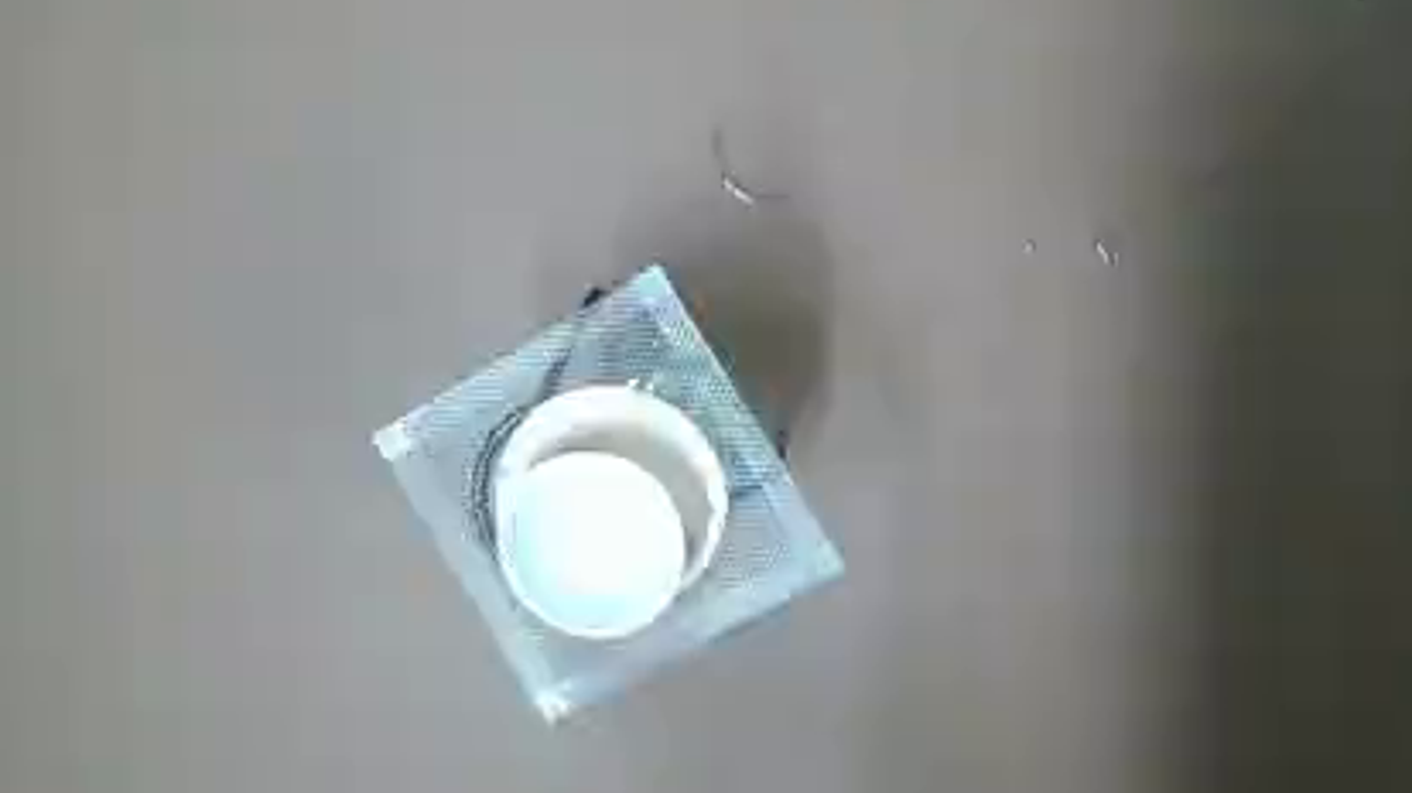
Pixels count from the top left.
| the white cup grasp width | 0.087 m |
